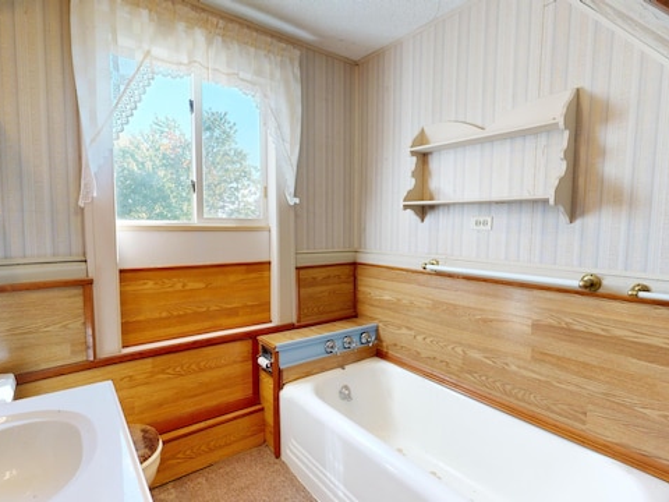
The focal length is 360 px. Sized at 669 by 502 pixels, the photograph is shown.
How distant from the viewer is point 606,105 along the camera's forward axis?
4.64 ft

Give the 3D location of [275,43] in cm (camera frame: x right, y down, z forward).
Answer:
(-35, -123, 213)

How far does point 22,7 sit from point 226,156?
102 cm

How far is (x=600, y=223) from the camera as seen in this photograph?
1447mm

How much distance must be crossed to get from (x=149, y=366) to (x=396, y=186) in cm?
176

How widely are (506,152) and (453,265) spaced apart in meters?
0.64

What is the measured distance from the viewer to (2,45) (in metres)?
1.47

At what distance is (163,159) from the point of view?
1.92m

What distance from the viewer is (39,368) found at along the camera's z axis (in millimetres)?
1600

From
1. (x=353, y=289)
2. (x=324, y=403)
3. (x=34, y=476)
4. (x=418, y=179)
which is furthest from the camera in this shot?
(x=353, y=289)

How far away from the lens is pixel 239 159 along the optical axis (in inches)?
85.6

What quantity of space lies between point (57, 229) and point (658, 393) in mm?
2537

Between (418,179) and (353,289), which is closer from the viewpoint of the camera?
(418,179)

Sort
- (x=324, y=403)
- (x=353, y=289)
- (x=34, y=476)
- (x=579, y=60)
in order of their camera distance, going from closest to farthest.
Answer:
(x=34, y=476), (x=579, y=60), (x=324, y=403), (x=353, y=289)

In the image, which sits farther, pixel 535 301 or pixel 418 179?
pixel 418 179

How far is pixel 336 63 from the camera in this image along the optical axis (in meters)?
2.48

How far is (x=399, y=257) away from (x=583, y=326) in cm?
108

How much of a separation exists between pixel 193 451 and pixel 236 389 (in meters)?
0.37

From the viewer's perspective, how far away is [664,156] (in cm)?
129

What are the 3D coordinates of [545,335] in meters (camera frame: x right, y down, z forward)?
(0.94, 0.38, 1.59)

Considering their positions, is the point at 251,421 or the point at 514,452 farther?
the point at 251,421

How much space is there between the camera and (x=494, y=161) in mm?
1806

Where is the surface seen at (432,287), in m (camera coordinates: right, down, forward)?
(0.57, 0.21, 2.08)
